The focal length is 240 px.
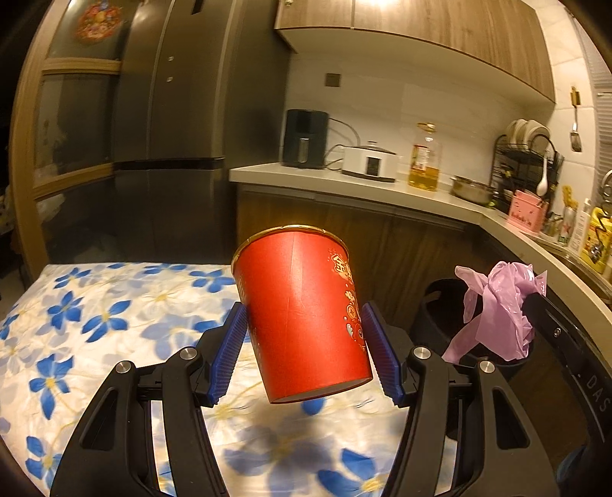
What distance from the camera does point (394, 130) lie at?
1142mm

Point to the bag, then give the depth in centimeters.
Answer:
(501, 306), 10.3 centimeters

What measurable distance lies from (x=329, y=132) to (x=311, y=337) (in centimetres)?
134.6

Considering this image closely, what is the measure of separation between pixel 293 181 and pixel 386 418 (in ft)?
2.550

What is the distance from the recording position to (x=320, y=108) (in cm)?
119.2

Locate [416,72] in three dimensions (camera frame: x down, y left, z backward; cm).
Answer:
(-102.8, -64.7, -96.1)

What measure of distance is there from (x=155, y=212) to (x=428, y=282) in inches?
47.39

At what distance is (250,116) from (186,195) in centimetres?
44.0

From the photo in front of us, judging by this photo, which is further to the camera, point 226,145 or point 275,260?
point 226,145

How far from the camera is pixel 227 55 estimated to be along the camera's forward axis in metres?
0.593

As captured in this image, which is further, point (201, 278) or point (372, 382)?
point (201, 278)

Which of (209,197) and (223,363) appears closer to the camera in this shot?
(223,363)

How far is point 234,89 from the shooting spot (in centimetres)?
72.1

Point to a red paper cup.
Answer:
[302,310]

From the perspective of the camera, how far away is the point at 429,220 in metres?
0.775

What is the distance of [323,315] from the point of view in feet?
0.328

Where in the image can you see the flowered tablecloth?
(77, 314)

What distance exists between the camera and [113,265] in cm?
42.4

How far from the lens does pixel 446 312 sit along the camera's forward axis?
0.404 m

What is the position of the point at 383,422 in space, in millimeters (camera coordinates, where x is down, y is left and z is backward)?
(198, -90, -207)
